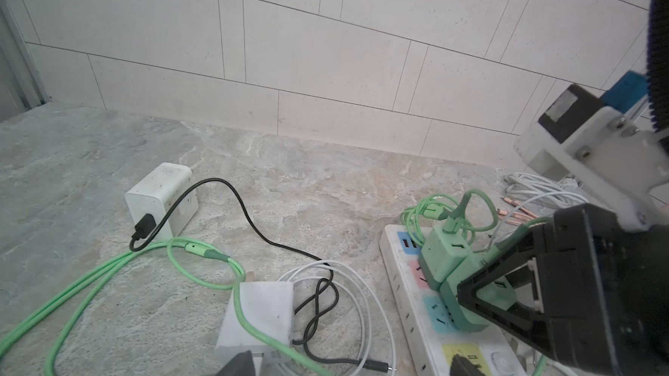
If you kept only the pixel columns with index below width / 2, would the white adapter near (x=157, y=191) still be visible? yes
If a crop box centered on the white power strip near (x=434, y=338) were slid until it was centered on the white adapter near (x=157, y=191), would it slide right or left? left
